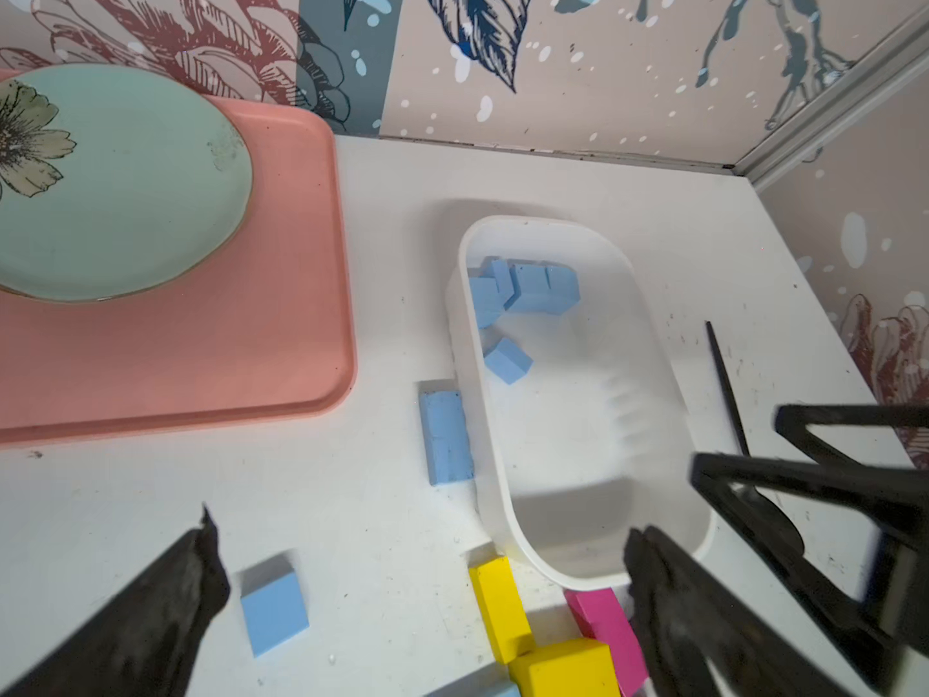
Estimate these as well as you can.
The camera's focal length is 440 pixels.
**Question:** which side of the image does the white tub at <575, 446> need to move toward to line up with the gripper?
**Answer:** Left

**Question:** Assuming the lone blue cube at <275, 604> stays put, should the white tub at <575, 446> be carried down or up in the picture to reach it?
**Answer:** Down

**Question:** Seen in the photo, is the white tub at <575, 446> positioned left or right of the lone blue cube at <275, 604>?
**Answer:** Right

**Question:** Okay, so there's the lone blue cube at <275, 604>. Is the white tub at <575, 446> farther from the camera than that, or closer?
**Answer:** Farther

